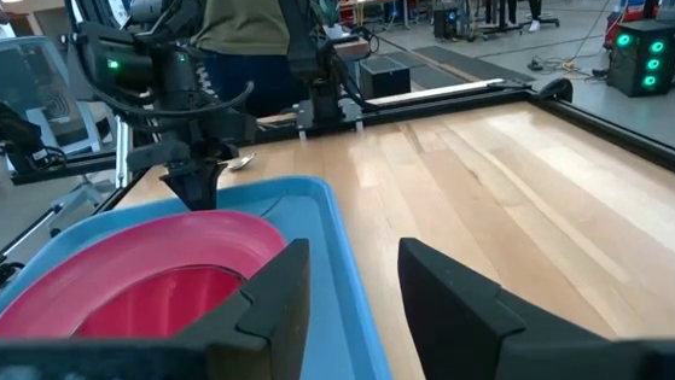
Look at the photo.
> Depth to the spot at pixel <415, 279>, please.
3.6in.
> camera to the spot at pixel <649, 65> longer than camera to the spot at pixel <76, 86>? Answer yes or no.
Yes.
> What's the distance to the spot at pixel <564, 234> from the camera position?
14.8in.
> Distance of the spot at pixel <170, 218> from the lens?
17.3in.
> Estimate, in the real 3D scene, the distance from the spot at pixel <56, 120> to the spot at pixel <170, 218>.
94.1in.
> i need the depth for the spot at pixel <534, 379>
2.0in.
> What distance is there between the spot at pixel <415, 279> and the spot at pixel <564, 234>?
13.5in.
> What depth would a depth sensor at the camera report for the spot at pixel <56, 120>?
88.3in.
